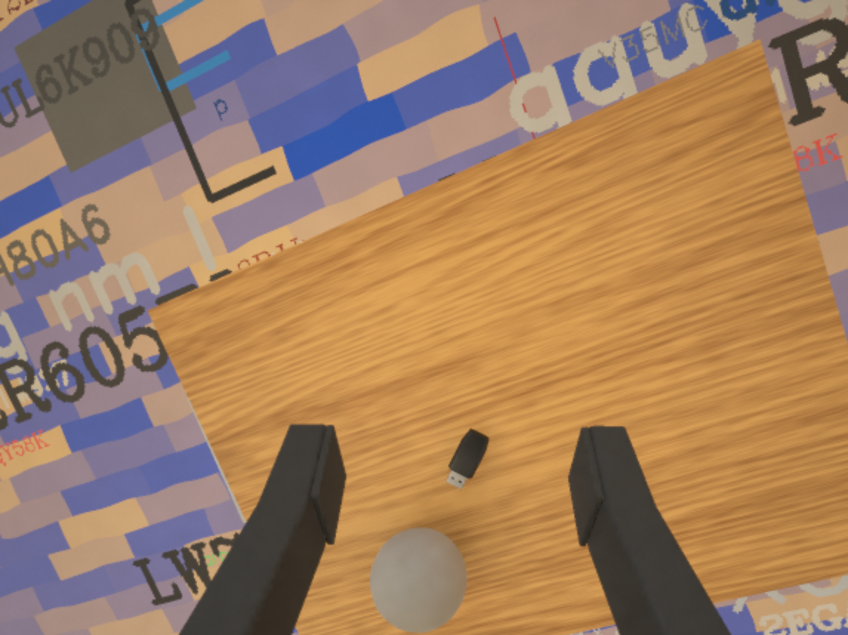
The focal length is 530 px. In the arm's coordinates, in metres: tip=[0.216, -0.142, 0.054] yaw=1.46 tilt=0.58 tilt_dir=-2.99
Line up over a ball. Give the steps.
Ball: at (418, 579)
Going straight down, the gripper lands at: (495, 368)
Error right in the picture ≈ -0.026 m
Error up in the picture ≈ -0.080 m
Picture right, in the arm's axes = (cos(yaw), sin(yaw)) = (cos(1.46), sin(1.46)) = (0.111, 0.994)
Picture up, in the arm's axes = (-sin(yaw), cos(yaw)) = (-0.994, 0.111)
Move = error right × picture right + error up × picture up = -0.026 × (0.111, 0.994) + (-0.080) × (-0.994, 0.111) = (0.077, -0.035) m
Target = tip + move = (0.216, -0.142) + (0.077, -0.035) = (0.293, -0.177) m
Length of the move = √(0.077² + (-0.035)²) = 0.085 m
Already lined up (within 0.02 m)? 0.085 ≥ 0.02, so no
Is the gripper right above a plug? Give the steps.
Plug: at (466, 458)
Going straight down, the gripper lands at: (495, 368)
Error right in the picture ≈ -0.011 m
Error up in the picture ≈ -0.042 m
Picture right, in the arm's axes = (cos(yaw), sin(yaw)) = (cos(1.46), sin(1.46)) = (0.111, 0.994)
Picture up, in the arm's axes = (-sin(yaw), cos(yaw)) = (-0.994, 0.111)
Move = error right × picture right + error up × picture up = -0.011 × (0.111, 0.994) + (-0.042) × (-0.994, 0.111) = (0.041, -0.016) m
Target = tip + move = (0.216, -0.142) + (0.041, -0.016) = (0.257, -0.158) m
Length of the move = √(0.041² + (-0.016)²) = 0.044 m
Lined up (within 0.02 m)? 0.044 ≥ 0.02, so no
